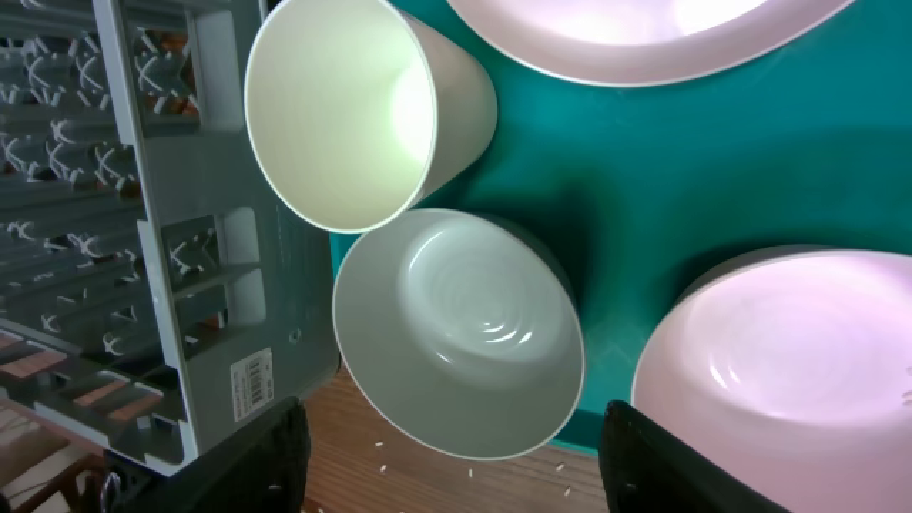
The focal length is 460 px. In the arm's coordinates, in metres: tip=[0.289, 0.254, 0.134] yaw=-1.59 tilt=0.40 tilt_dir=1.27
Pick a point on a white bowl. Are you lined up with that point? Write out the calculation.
White bowl: pixel (460, 335)
Spot straight below the gripper: (549, 269)
Gap right in the picture ≈ -0.050 m
Gap up in the picture ≈ -0.057 m
Picture right, in the arm's axes = (cos(yaw), sin(yaw)) = (cos(-1.59), sin(-1.59)) = (-0.019, -1.000)
Picture up, in the arm's axes = (-sin(yaw), cos(yaw)) = (1.000, -0.019)
Move = gap right × picture right + gap up × picture up = -0.050 × (-0.019, -1.000) + (-0.057) × (1.000, -0.019) = (-0.056, 0.051) m
New position = tip + move = (0.289, 0.254) + (-0.056, 0.051) = (0.233, 0.305) m
Distance to move = √((-0.056)² + 0.051²) = 0.076 m
Lined up (within 0.02 m)? 0.076 ≥ 0.02, so no
